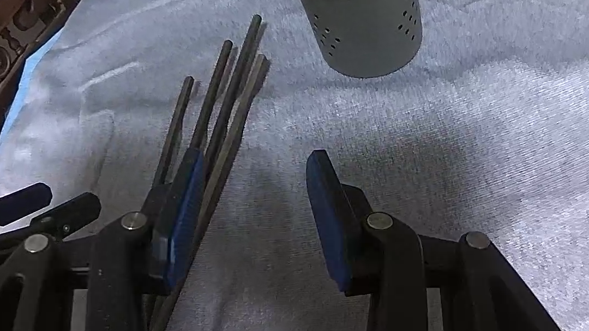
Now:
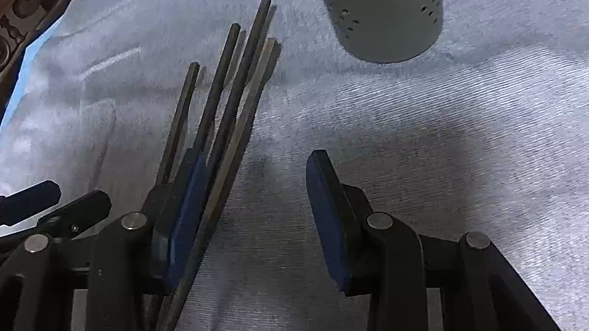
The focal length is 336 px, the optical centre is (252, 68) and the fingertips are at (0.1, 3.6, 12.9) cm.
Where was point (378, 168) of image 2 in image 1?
[358, 175]
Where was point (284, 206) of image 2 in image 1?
[273, 209]
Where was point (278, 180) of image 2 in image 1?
[266, 186]
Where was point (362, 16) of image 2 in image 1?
[343, 34]
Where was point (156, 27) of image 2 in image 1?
[153, 42]
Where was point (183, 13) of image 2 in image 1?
[179, 29]
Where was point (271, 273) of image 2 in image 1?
[266, 274]
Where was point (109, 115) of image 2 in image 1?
[108, 125]
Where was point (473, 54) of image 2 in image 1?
[449, 68]
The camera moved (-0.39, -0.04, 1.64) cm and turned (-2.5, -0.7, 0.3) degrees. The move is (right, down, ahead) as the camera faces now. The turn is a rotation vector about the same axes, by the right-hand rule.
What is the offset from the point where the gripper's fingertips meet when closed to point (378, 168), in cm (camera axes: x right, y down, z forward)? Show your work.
In image 1: (358, 175)
Lens distortion: too large to triangulate
Depth by eye: about 15.2 cm
Right of the camera: about 6.2 cm
Down from the camera: about 4.9 cm
Offset = (right, down, depth) - fingertips = (6.2, 4.9, 15.2) - (0.1, 3.6, 12.9) = (6.1, 1.3, 2.3) cm
Would the fingertips close on that exact spot? no
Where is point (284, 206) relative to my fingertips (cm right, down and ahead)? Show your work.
In image 1: (273, 209)
Lens distortion: small
Corrected for the turn = (273, 209) rotated by (2.5, 0.7, -0.3) degrees = (277, 192)
Shift in y = 192 - 206 = -14 px
Pixels from centre = 192 - 68 = 124 px
Depth = (focal length * move down - pixels from centre * move ahead) / shift = (336 * (-0.04) - 124 * 1.64) / (-14) = (-13.44 - 203.36) / (-14) = -216.8 / (-14) = 15.5 cm
Right of the camera: about 1.6 cm
Down from the camera: about 6.7 cm
Offset = (right, down, depth) - fingertips = (1.6, 6.7, 15.5) - (0.1, 3.6, 12.9) = (1.5, 3.1, 2.6) cm
Would the fingertips close on that exact spot? no
